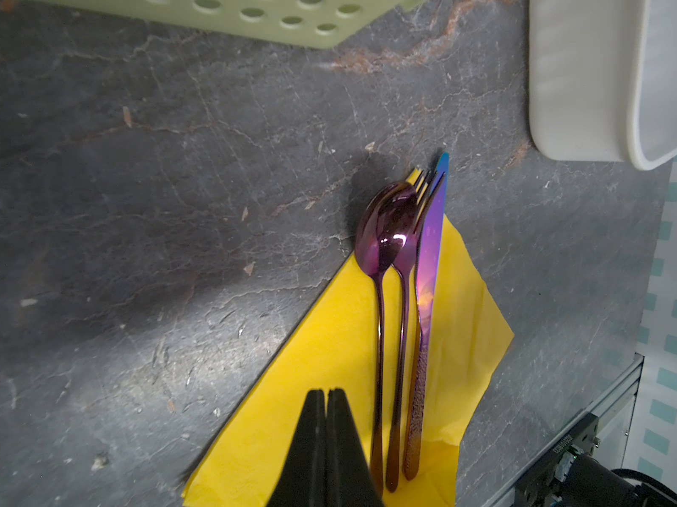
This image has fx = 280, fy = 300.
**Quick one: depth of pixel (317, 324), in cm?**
Approximately 15.8 cm.

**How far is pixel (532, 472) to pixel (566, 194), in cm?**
Somewhere around 30.7 cm.

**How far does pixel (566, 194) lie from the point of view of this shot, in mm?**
It's about 290 mm away.

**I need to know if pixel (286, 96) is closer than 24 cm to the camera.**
yes

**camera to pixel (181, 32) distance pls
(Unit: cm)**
Its depth is about 10.3 cm.

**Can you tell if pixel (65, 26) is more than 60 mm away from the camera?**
yes

